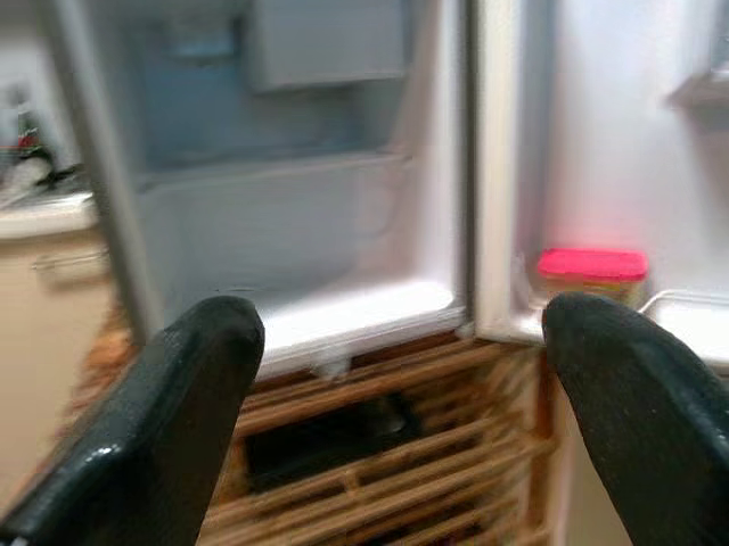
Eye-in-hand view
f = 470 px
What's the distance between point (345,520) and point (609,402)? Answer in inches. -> About 21.9 in apart.
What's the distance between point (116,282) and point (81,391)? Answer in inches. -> About 6.9 in apart.
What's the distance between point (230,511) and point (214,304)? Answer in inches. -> About 21.9 in apart.
